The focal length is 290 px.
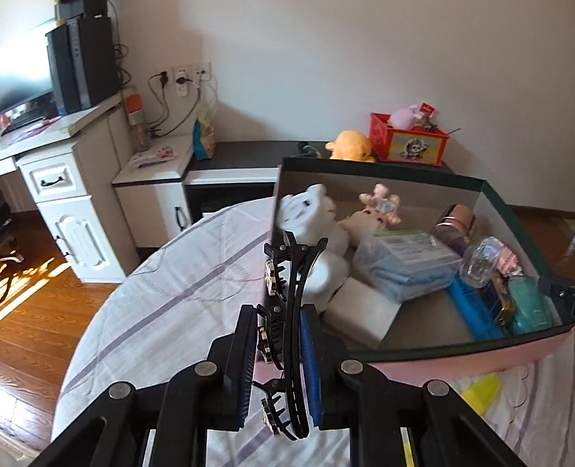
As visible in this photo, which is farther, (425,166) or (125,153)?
(425,166)

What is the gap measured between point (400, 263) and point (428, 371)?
0.272 feet

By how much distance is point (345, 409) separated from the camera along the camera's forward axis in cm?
6.3

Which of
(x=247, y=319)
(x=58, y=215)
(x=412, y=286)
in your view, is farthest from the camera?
(x=58, y=215)

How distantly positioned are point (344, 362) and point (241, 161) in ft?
3.669

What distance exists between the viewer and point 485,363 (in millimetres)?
159

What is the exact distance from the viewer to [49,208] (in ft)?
2.627

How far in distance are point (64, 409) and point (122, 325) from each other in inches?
3.74

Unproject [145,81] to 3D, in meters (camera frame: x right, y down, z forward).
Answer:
(-0.633, -0.695, 1.036)

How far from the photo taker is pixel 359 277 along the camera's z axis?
0.235 meters

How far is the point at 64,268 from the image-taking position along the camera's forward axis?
114.0 cm

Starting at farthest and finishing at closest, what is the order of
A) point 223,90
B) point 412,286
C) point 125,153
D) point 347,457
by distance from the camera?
point 223,90, point 125,153, point 412,286, point 347,457

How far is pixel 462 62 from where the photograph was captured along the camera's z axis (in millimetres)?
1057

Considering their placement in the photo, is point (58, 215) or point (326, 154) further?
point (326, 154)

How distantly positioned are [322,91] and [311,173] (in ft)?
3.378

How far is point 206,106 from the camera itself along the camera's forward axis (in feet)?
3.822

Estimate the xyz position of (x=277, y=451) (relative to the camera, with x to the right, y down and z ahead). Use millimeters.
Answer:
(-4, 138, 142)

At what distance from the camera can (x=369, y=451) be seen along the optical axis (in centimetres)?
4.5

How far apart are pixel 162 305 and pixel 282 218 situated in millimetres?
129

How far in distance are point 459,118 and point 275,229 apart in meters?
1.536

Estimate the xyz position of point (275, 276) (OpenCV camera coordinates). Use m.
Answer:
(-0.006, 0.021, 0.139)

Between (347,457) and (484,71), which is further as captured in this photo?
(484,71)

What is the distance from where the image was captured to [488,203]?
310 millimetres
